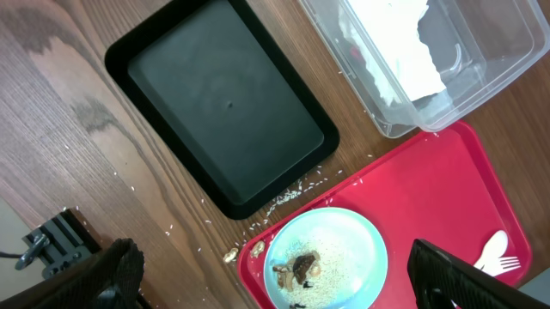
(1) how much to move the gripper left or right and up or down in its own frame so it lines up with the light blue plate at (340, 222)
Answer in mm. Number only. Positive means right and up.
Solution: (+98, -205)
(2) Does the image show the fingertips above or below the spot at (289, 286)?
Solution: above
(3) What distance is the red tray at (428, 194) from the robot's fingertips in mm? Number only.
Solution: 418
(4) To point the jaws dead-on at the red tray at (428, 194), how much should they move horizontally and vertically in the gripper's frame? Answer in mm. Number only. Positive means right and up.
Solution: (+240, -175)
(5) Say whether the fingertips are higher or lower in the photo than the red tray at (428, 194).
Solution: lower
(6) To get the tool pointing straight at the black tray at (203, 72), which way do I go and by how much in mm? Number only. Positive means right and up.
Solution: (-101, +5)
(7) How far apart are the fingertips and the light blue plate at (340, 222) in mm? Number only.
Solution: 347
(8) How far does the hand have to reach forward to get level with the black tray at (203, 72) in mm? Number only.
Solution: 329
